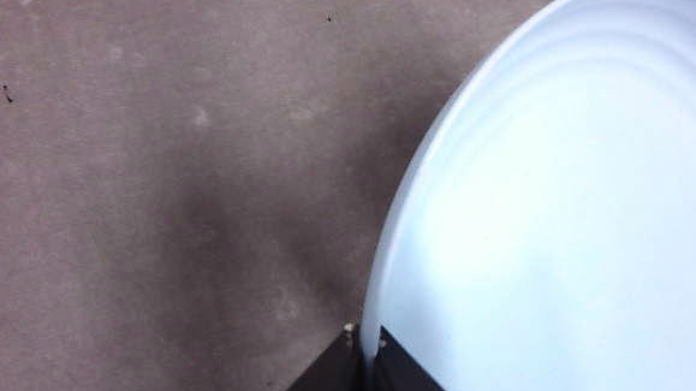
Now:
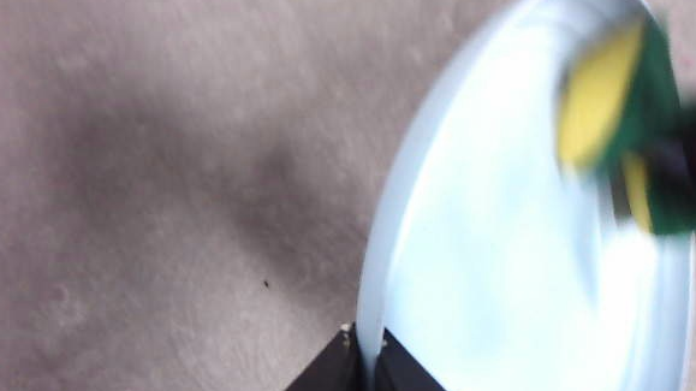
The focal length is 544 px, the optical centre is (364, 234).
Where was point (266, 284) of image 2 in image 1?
hidden
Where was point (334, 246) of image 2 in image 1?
hidden
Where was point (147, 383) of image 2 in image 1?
hidden
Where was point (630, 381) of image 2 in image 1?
out of view
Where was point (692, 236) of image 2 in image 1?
out of view
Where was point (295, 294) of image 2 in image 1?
hidden
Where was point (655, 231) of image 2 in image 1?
out of view
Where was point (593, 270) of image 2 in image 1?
out of view
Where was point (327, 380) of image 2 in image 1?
on the gripper
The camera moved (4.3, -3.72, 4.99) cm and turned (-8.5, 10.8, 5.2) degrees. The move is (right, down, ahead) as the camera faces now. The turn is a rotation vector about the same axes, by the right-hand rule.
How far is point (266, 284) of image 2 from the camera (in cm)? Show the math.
Match in image 1: hidden, so can't triangulate
Depth by eye ≈ 31.4 cm
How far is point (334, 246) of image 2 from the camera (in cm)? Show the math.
Match in image 1: hidden, so can't triangulate
Depth by eye ≈ 33.0 cm
